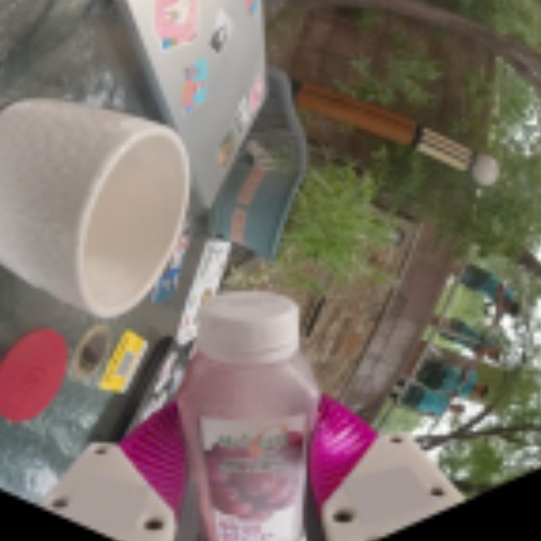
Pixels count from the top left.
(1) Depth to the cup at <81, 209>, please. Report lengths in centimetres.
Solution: Maybe 10 cm.
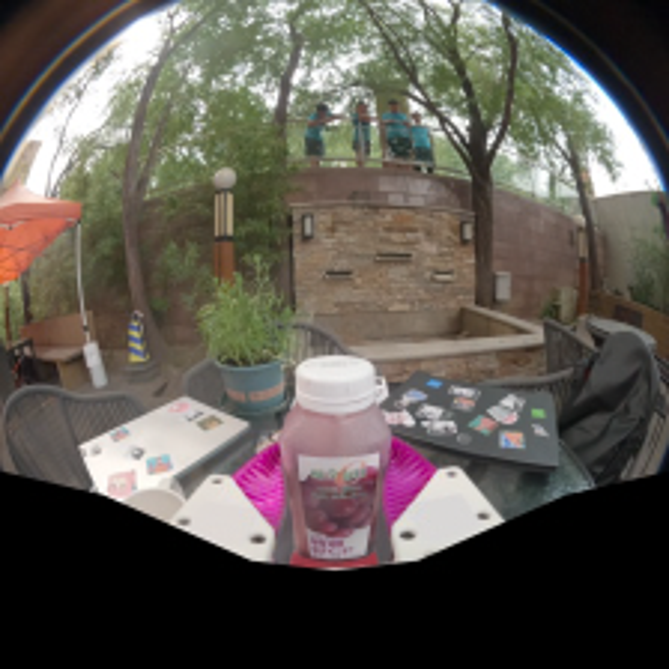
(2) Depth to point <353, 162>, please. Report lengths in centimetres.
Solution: Maybe 300 cm.
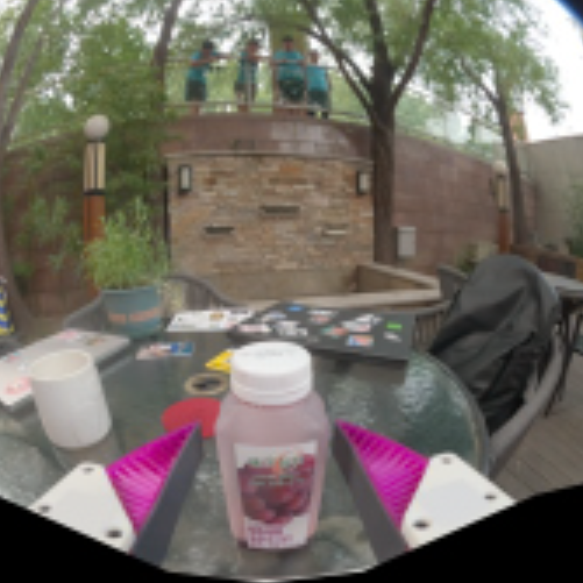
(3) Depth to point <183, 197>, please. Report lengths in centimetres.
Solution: Maybe 308 cm.
